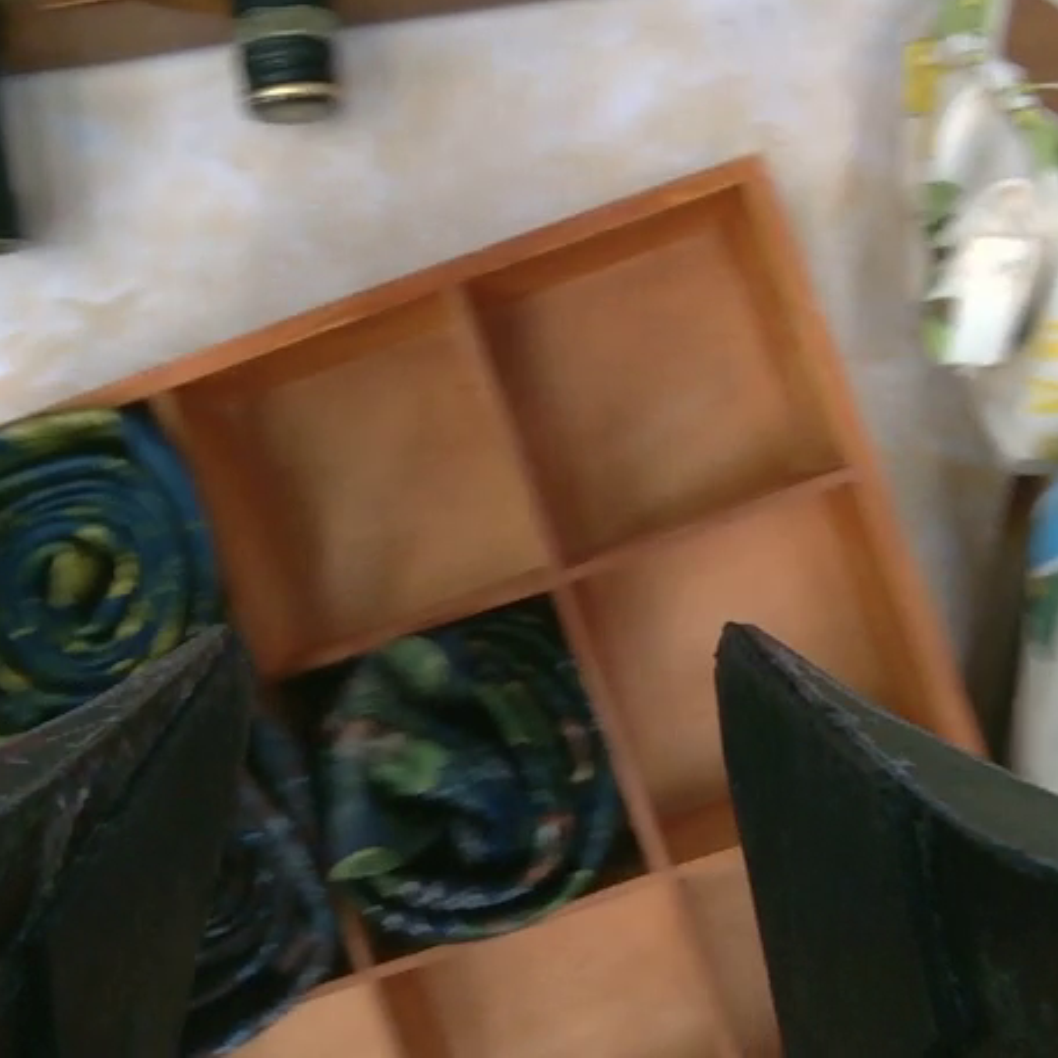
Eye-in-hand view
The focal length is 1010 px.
depth check: the patterned cloth seen at (472, 815) vs the wooden tray seen at (555, 421), which is farther
wooden tray
The patterned cloth seen at (472, 815) — how wide is it in reality in cm? Roughly is fine. Number only.
7
Give me the direct distance from the patterned cloth seen at (472, 815) to the wine bottle seen at (281, 77). Use cm. Roughly is fine. Number only.
20
